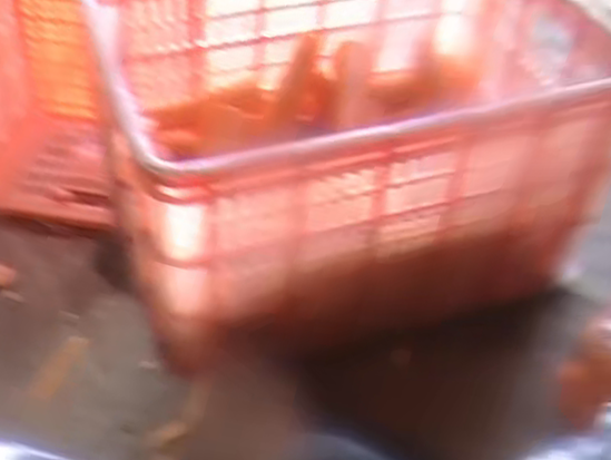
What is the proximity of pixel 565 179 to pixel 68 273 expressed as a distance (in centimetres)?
77.4

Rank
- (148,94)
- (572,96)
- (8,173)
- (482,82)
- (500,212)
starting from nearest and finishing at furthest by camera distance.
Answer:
(572,96)
(500,212)
(148,94)
(482,82)
(8,173)

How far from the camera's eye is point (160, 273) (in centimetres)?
73.7

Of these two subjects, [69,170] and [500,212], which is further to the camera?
[69,170]

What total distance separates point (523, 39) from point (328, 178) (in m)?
0.392

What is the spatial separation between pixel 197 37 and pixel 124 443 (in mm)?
514

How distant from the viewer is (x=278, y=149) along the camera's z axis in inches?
25.63

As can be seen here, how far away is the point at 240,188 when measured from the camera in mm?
669

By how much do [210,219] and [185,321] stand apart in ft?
0.475

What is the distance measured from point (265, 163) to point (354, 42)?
0.392m

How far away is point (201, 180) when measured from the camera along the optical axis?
2.139 ft

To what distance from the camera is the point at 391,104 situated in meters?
1.091

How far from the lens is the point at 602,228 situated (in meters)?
0.984

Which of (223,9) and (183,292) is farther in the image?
(223,9)

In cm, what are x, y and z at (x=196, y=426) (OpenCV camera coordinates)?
(-13.8, 24.7, 104.4)

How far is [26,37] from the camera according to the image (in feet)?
4.394

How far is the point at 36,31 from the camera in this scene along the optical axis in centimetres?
134.0

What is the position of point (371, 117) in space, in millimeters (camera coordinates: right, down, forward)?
(87, -149, 1103)

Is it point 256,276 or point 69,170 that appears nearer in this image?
point 256,276

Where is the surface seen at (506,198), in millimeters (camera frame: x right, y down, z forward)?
(195, -30, 814)

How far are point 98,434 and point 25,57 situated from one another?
651 millimetres

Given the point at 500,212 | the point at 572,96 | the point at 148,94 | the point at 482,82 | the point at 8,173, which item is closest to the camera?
the point at 572,96

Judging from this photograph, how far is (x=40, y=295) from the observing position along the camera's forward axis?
49.96 inches
